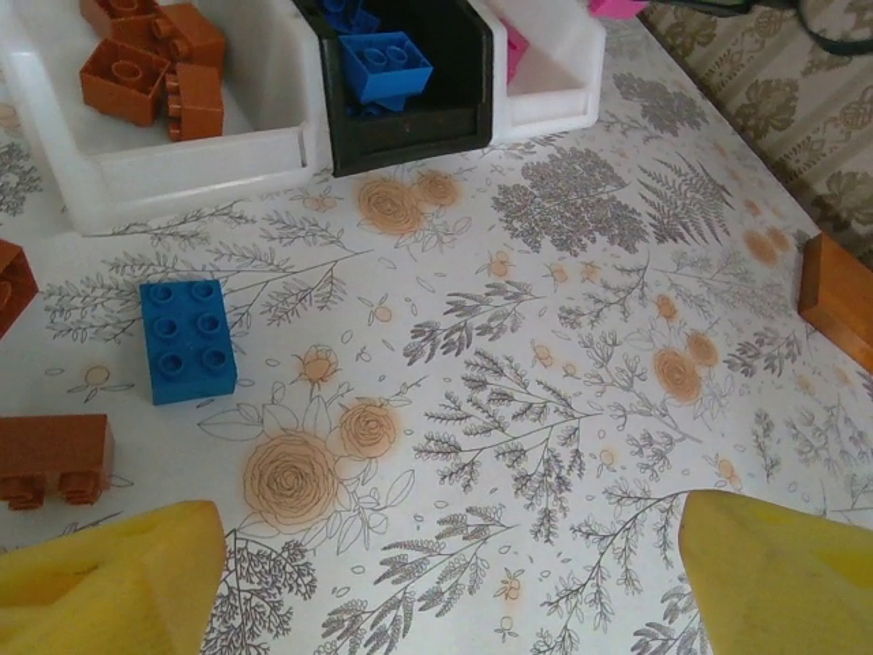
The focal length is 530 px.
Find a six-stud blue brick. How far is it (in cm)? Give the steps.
Location: (187, 340)
Endpoints: (181, 281), (196, 398)
Size in pixels = √((196 − 181)² + (398 − 281)²) = 118 px
Physical size ≈ 5.0 cm
Distance = focal length × physical size ÷ size in pixels = 530 × 5.0 ÷ 118 = 22.5 cm
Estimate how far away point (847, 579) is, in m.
0.070
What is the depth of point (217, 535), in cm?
9.4
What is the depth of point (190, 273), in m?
0.251
